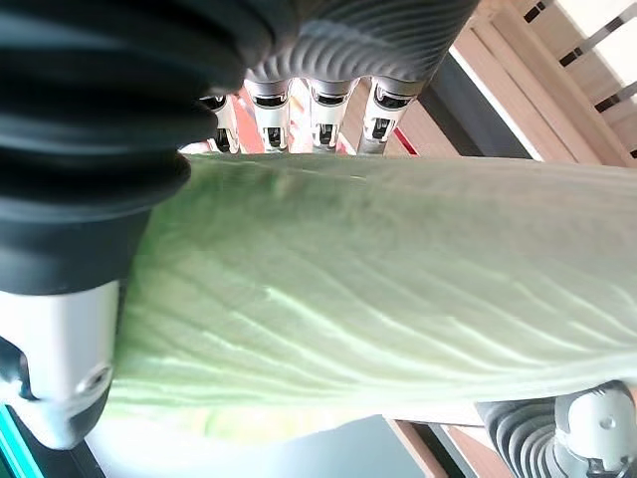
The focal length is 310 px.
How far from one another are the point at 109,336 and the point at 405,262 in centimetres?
8.5

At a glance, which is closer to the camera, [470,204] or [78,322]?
[78,322]

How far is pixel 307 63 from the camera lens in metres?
0.081

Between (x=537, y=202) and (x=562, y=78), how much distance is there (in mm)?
508

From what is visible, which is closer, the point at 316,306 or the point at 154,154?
the point at 154,154

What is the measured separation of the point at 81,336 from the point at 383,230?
3.27 inches

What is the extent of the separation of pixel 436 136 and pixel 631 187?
1.286 ft

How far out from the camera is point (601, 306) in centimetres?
9.4

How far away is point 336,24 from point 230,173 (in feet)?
0.158

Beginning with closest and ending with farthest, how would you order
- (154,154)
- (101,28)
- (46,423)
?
(101,28) < (154,154) < (46,423)

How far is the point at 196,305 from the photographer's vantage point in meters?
0.091

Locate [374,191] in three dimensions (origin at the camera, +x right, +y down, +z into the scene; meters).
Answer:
(0.022, -0.019, 0.095)

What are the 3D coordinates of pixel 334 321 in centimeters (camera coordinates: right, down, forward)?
(0.9, 2.0, 9.2)

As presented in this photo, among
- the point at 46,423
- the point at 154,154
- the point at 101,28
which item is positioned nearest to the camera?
the point at 101,28

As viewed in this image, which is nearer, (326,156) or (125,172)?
(125,172)

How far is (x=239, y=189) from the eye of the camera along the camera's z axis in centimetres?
9.6

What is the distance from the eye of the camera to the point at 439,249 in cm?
9.2

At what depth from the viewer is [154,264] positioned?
90 mm

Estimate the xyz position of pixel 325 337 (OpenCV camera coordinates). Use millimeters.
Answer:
(7, 25, 93)

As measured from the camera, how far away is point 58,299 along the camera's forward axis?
0.227ft

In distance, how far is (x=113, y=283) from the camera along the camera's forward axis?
77mm

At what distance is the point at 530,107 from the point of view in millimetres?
428

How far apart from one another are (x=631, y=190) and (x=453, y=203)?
6.2 cm
